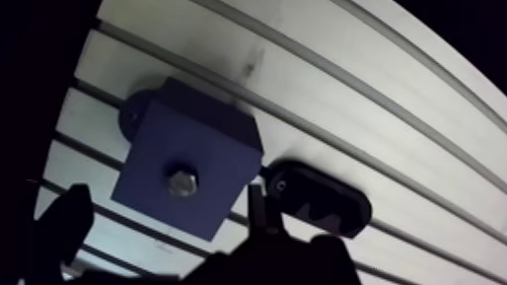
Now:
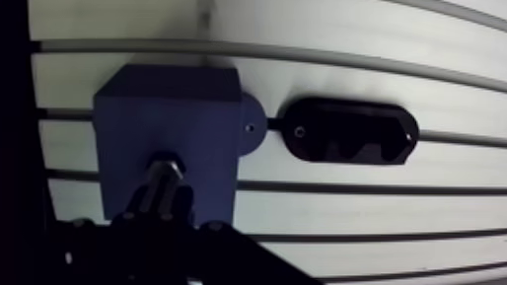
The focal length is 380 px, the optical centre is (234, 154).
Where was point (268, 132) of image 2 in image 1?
[257, 177]
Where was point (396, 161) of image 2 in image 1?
[346, 235]
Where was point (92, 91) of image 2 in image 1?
[130, 85]
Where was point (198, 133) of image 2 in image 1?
[220, 163]
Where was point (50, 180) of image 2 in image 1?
[54, 142]
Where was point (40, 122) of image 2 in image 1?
[70, 89]
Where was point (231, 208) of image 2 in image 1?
[215, 230]
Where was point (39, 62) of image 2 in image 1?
[93, 38]
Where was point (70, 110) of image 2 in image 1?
[100, 91]
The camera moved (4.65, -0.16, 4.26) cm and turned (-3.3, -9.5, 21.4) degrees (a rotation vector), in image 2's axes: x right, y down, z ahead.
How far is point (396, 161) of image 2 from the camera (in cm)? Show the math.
Same point in image 1: (346, 235)
Lens distortion: too large to triangulate
Estimated depth ~ 23.5 cm
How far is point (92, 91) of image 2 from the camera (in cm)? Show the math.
Same point in image 1: (130, 85)
Lens distortion: too large to triangulate
Estimated depth ~ 24.6 cm
